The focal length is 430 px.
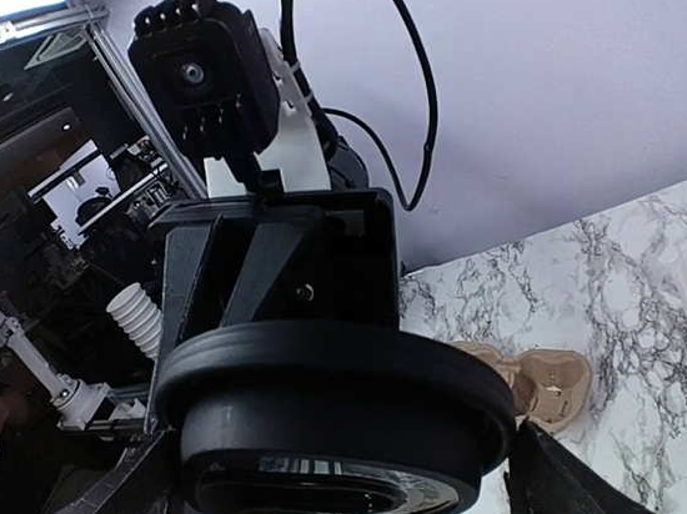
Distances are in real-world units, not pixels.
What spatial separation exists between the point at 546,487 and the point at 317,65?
0.682 meters

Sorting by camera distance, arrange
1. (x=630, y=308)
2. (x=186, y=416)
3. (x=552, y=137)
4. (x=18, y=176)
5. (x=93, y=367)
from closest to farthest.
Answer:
1. (x=186, y=416)
2. (x=630, y=308)
3. (x=552, y=137)
4. (x=93, y=367)
5. (x=18, y=176)

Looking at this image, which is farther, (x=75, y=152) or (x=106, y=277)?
(x=75, y=152)

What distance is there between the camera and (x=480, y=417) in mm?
85

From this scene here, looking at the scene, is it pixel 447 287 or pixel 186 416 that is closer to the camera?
pixel 186 416

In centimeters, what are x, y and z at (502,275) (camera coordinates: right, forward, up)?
(25.6, 66.2, -3.0)

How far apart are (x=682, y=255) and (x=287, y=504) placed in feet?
2.032

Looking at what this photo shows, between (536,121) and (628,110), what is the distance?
0.171 m

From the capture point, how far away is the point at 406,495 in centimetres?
9.0

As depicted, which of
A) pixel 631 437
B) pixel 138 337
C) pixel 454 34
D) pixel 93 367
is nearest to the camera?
pixel 631 437

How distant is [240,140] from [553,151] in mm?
665

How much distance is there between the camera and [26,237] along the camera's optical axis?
233.1 centimetres

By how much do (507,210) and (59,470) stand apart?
1191 mm

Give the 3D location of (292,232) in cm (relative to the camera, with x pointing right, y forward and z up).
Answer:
(-1.6, 13.8, 0.8)

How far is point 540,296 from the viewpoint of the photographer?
0.582 metres

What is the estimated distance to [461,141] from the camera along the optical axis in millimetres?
682

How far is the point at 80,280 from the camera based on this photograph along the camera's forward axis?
8.412 ft

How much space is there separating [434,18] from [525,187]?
1.076ft

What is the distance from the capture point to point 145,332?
777 millimetres

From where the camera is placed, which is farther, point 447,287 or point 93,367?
point 93,367

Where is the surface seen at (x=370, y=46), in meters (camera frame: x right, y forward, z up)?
(0.042, 0.619, 0.328)

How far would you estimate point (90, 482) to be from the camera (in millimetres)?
747

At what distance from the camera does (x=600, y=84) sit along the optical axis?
0.573 metres
